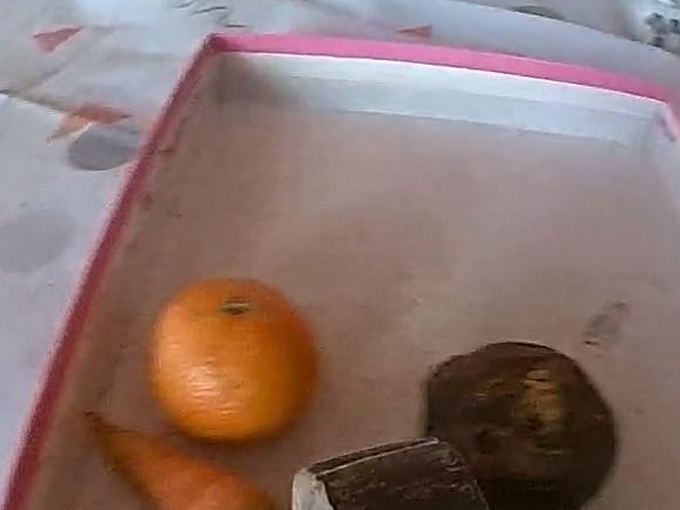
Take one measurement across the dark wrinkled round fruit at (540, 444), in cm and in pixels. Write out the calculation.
Physical size ~ 4.4 cm
Edges: (466, 353), (586, 502)
Size in pixels = sqrt((586 - 466)**2 + (502 - 353)**2) = 191 px
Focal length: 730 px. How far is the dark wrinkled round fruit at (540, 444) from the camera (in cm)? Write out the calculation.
Depth = focal length * physical size / size in pixels = 730 * 4.4 / 191 = 16.8 cm
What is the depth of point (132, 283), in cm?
19.2
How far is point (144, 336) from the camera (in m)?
0.190
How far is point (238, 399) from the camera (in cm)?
15.4
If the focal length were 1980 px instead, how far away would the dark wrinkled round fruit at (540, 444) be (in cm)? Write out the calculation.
Depth = focal length * physical size / size in pixels = 1980 * 4.4 / 191 = 45.6 cm
